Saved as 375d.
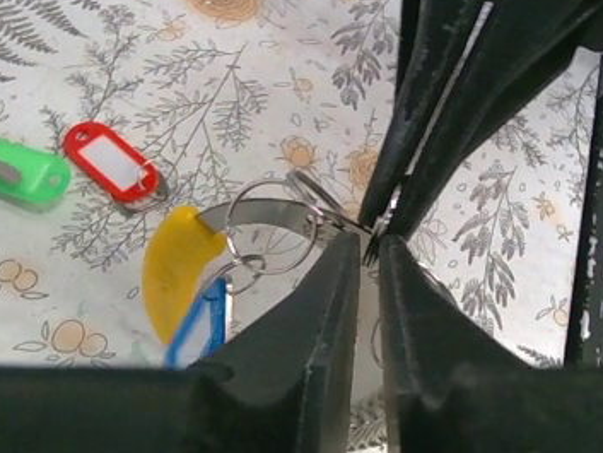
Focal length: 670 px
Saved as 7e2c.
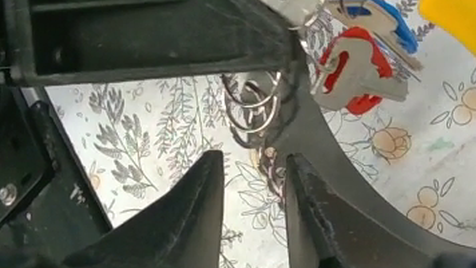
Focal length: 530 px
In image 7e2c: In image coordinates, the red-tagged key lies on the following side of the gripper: right.
